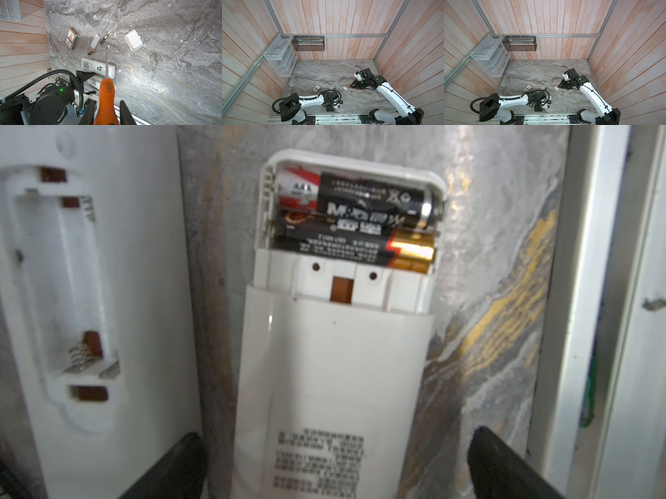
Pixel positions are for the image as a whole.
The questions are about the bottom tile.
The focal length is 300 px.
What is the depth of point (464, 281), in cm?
9.5
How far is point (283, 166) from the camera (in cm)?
7.9
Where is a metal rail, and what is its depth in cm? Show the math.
Position in the image: (603, 232)
Edge pixels: (556, 238), (609, 247)
Size in pixels = √((609 - 556)² + (247 - 238)²) = 54 px
Physical size ≈ 1.6 cm
Distance = focal length · physical size / size in pixels = 300 · 1.6 / 54 = 8.9 cm
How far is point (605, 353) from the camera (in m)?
0.099
